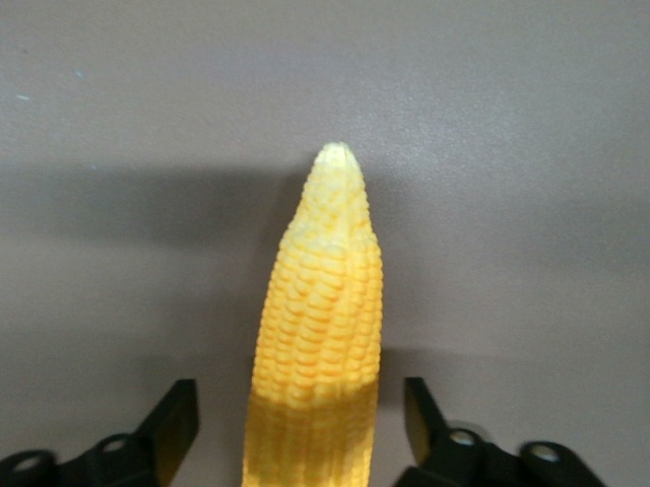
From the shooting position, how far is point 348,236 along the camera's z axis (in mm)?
119

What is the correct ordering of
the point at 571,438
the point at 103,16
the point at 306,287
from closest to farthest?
the point at 306,287 → the point at 103,16 → the point at 571,438

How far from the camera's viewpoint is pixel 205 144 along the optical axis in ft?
0.49

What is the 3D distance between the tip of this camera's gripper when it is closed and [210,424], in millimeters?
45

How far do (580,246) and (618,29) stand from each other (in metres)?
0.08

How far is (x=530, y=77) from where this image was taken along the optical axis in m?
0.14

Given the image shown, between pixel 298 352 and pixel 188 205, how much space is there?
0.243 ft

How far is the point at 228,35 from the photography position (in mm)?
142

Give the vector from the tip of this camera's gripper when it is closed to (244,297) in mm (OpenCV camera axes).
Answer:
(-23, -38, -4)

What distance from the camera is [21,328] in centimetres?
16.2

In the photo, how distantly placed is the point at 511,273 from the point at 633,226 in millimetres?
51

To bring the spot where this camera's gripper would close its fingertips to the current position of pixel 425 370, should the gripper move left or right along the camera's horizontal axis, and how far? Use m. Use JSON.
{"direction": "right", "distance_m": 0.052}

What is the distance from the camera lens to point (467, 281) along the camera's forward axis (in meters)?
0.16

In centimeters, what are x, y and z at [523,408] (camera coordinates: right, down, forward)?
(8.6, 7.1, 17.0)

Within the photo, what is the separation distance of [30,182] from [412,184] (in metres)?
0.15

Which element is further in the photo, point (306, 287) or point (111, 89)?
point (111, 89)

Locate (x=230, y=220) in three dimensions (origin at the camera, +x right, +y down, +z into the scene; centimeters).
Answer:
(-3.8, -1.0, 15.5)

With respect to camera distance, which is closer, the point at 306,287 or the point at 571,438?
the point at 306,287

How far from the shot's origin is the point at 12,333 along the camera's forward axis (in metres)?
0.16

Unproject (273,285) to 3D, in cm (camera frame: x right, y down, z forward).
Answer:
(-1.7, 1.3, 12.6)

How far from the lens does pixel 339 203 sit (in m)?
0.12

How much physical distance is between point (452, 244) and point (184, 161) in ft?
0.36

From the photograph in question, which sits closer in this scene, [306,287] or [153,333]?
[306,287]

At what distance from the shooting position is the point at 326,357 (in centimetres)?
11.9

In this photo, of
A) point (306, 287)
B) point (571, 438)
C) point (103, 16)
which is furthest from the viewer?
point (571, 438)

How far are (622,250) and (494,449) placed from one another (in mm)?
104

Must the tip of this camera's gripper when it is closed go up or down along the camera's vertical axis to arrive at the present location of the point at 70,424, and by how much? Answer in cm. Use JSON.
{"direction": "down", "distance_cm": 1.9}
